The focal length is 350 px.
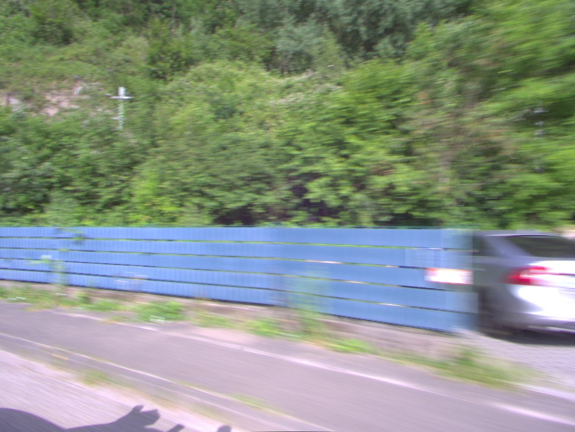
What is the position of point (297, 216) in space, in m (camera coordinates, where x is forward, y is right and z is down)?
(12.69, 0.36, 0.01)

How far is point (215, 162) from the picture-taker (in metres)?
12.3

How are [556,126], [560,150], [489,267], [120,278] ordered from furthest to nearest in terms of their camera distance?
[556,126] > [560,150] > [120,278] > [489,267]

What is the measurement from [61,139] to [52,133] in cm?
48

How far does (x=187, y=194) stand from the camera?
1276 cm

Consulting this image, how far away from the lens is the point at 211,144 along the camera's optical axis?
41.2 feet

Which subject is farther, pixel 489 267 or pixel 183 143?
pixel 183 143

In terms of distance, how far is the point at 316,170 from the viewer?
10440 mm

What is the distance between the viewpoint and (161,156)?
12.1 m

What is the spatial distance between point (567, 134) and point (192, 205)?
11.5 meters

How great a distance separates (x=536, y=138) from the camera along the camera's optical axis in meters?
9.59

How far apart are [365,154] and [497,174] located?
3.65 metres

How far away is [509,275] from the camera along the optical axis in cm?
433

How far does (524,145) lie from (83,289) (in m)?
11.3

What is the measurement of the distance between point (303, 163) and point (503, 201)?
5.90 metres

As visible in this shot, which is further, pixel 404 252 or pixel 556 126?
pixel 556 126

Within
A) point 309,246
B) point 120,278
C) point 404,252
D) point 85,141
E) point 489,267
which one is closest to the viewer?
point 404,252

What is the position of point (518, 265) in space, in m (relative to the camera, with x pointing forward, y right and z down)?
(4.29, 2.85, 0.58)

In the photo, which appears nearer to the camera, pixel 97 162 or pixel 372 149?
pixel 372 149

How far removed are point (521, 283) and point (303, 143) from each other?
7.76 m

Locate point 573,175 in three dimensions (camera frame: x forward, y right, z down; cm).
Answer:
(910, 747, -103)

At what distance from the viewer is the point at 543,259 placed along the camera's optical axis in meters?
4.32

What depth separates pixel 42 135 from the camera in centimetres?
1292
